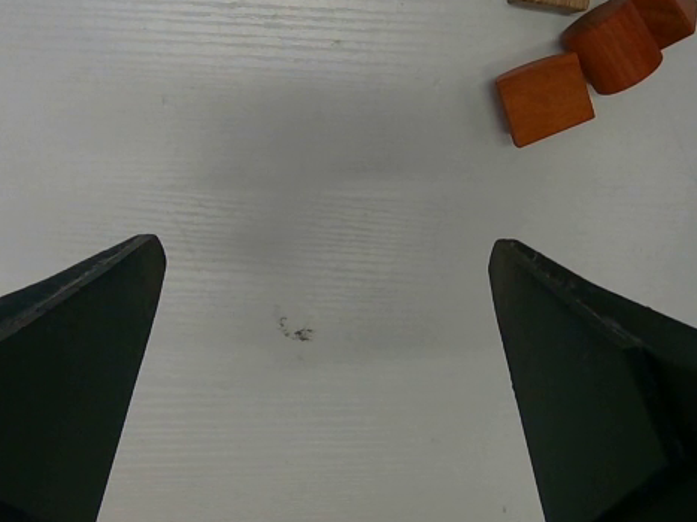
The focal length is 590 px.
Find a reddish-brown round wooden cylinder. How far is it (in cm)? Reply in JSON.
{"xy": [611, 39], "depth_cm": 22.7}
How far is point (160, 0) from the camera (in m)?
0.23
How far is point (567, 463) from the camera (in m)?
0.10
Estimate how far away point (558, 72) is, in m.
0.24
